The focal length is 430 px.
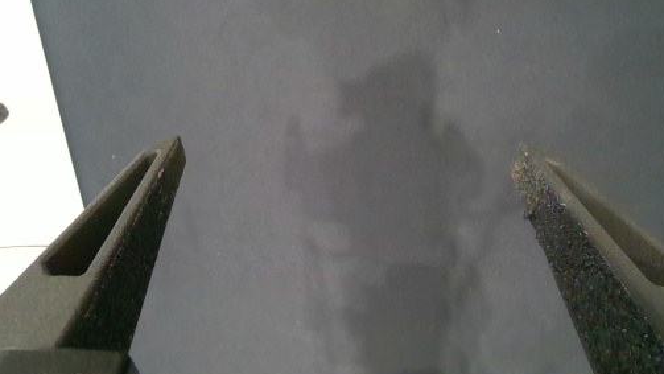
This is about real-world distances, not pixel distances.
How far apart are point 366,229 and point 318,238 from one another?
0.116 feet

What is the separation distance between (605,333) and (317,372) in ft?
0.950

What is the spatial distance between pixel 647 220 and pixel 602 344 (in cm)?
24.3

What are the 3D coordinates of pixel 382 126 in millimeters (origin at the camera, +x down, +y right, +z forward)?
(-41, 33, 286)

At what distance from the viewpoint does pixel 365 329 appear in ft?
1.083

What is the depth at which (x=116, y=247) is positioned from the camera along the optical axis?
8.1 centimetres

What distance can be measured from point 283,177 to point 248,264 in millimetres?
75

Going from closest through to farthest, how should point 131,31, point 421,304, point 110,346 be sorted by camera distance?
1. point 110,346
2. point 131,31
3. point 421,304

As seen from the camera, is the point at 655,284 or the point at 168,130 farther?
the point at 168,130

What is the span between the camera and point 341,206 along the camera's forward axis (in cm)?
30.5

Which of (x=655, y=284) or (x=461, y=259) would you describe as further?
(x=461, y=259)

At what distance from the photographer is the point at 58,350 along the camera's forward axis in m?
0.061

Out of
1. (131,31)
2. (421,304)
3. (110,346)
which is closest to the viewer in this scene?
(110,346)

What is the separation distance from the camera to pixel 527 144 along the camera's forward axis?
0.911ft

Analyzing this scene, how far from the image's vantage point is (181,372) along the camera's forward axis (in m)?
0.360

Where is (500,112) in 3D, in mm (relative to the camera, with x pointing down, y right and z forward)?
(-47, 107, 275)

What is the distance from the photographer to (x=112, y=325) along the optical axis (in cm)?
7.9

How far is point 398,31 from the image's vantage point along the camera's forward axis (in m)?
0.268

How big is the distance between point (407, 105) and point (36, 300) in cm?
24.4

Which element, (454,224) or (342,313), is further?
(342,313)

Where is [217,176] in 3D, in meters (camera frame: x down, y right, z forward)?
(-0.008, -0.084, 0.309)

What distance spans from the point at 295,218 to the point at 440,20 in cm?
16.4

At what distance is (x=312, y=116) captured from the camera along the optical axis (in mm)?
289
